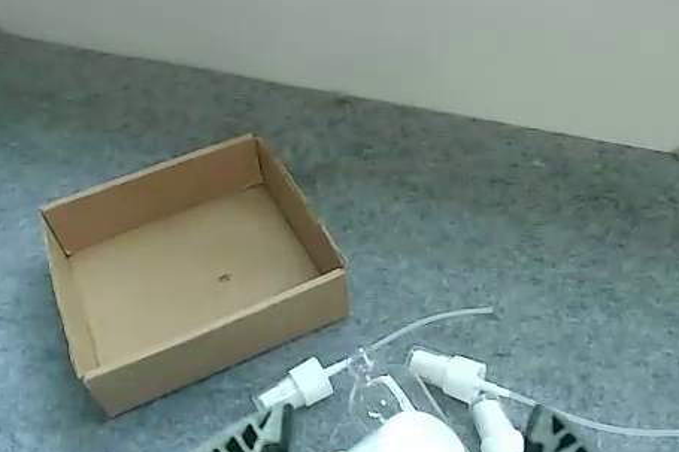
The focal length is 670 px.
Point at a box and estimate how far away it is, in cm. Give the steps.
Position in the image: (218, 345)
Opposite edges: (62, 318), (312, 212)
Size in pixels = √((312 − 62)² + (318 − 212)²) = 272 px
True size ≈ 16.0 cm
Distance = focal length × true size ÷ size in pixels = 670 × 16.0 ÷ 272 = 39.4 cm
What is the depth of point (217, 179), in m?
0.479
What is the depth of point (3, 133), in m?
0.567
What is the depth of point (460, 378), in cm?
35.6
